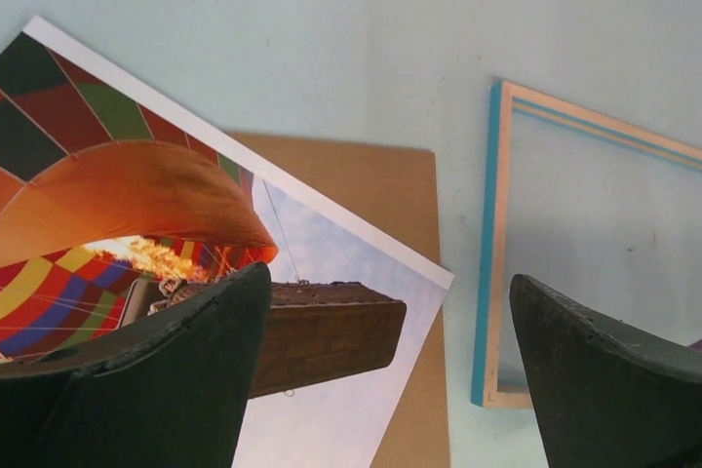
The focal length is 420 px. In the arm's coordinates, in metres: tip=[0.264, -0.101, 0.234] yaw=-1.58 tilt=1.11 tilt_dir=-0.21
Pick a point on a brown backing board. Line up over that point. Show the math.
Brown backing board: at (376, 179)
Going straight down, the gripper lands at: (293, 304)
Error right in the picture ≈ 0.073 m
Error up in the picture ≈ 0.117 m
Picture right, in the arm's axes = (cos(yaw), sin(yaw)) = (cos(-1.58), sin(-1.58)) = (-0.009, -1.000)
Picture up, in the arm's axes = (-sin(yaw), cos(yaw)) = (1.000, -0.009)
Move = error right · picture right + error up · picture up = 0.073 · (-0.009, -1.000) + 0.117 · (1.000, -0.009) = (0.116, -0.074) m
Goal = tip + move = (0.264, -0.101) + (0.116, -0.074) = (0.380, -0.175) m
Distance to move = √(0.116² + (-0.074)²) = 0.138 m
Lined up before moving (within 0.02 m)? 0.138 ≥ 0.02, so no
